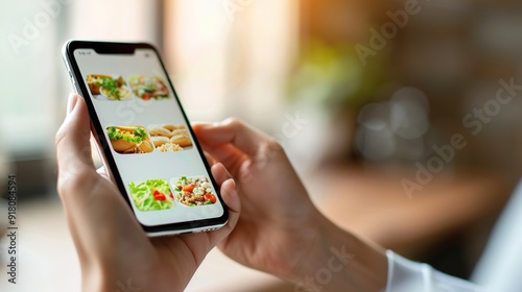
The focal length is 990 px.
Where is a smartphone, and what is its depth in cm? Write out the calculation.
Position in the image: (146, 137)
Edges: (88, 41), (196, 230)
Size in pixels = √((196 - 88)² + (230 - 41)²) = 218 px
Physical size ≈ 14.2 cm
Distance = focal length × physical size / size in pixels = 990 × 14.2 / 218 = 64.5 cm
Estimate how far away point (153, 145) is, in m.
0.645
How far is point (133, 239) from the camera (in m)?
0.554
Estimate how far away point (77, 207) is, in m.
0.545
